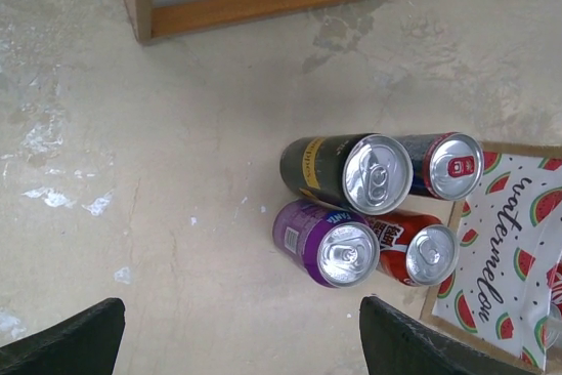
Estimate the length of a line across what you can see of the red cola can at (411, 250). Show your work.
Actual size ≈ 6.3 cm
Edges: (411, 212), (411, 285)
Size in pixels = 285 - 212 = 73 px
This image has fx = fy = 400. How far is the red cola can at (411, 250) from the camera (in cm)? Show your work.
Distance = focal length * actual size / size in pixels = 400 * 6.3 / 73 = 34.5 cm
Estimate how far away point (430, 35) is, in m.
0.421
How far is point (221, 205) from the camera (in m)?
0.395
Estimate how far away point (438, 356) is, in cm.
8.7
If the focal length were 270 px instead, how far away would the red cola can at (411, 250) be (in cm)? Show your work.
Distance = focal length * actual size / size in pixels = 270 * 6.3 / 73 = 23.3 cm
